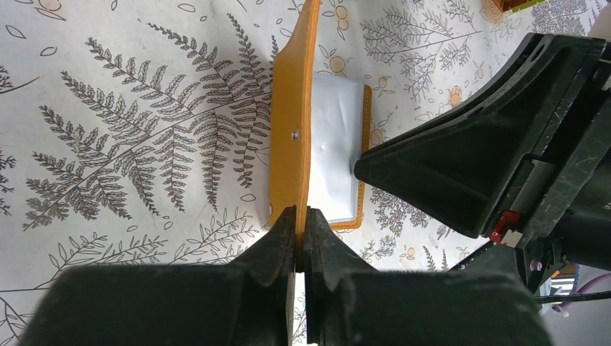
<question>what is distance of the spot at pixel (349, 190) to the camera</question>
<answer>It's 0.214 metres away.</answer>
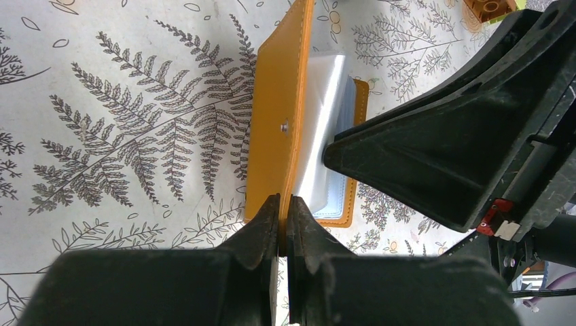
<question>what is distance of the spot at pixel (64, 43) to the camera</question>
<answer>It's 0.135 metres away.</answer>
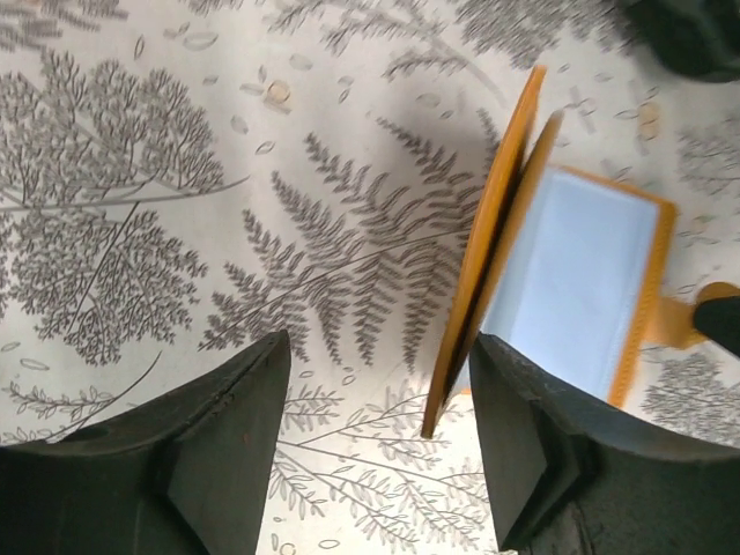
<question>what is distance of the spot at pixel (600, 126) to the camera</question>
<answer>It's 0.215 metres away.</answer>
